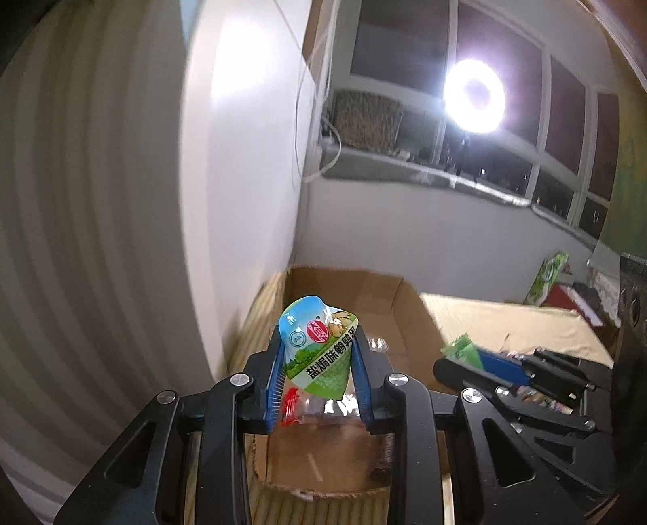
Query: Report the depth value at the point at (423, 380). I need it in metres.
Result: The camera is 0.222 metres from the point at (423, 380).
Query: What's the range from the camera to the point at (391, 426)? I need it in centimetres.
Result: Estimated at 6.5 centimetres.
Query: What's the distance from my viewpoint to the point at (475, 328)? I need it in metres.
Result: Its depth is about 0.334 metres.
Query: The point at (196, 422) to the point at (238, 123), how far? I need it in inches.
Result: I get 8.0 inches.
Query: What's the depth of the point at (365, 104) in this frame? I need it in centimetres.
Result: Close to 111.5 centimetres.
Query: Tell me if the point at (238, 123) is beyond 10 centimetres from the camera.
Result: yes
